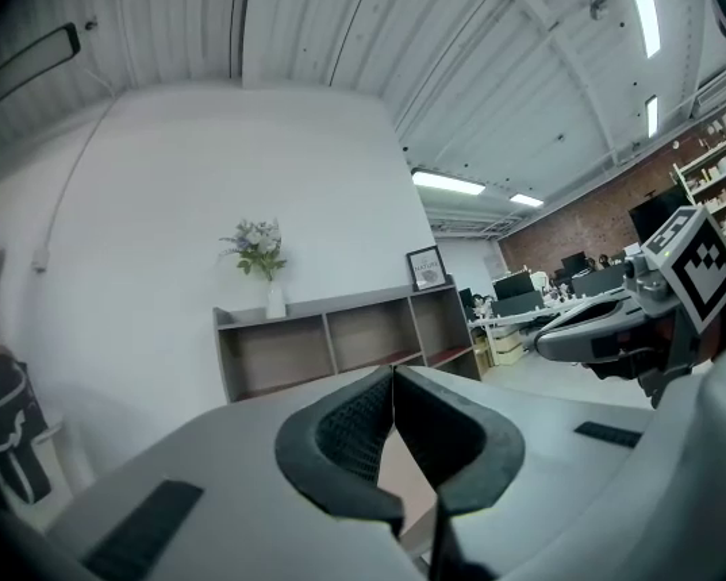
**Question:** Checking: how far is the flower vase from my camera right now? In m, please. Digits only.
**Answer:** 0.60

